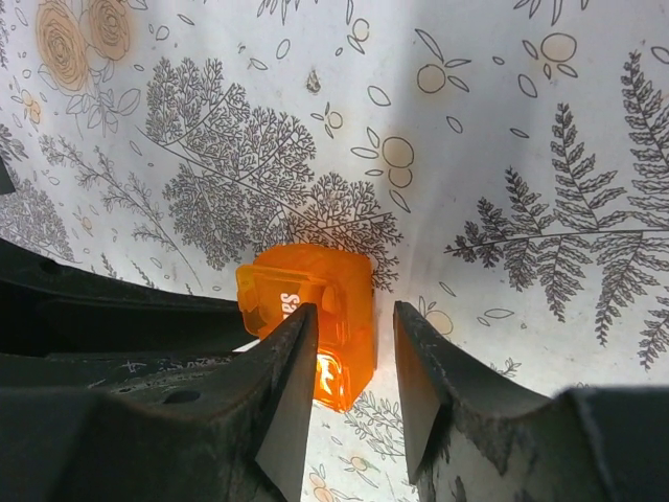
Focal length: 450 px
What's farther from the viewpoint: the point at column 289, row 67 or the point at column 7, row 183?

The point at column 7, row 183 is farther.

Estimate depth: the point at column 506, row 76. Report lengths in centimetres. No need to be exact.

I'd say 12 centimeters.

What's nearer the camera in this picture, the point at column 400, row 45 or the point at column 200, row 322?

I'd say the point at column 400, row 45.

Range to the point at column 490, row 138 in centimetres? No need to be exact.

Close to 12 centimeters.

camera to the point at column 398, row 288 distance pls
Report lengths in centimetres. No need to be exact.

It's roughly 16 centimeters from the lens.

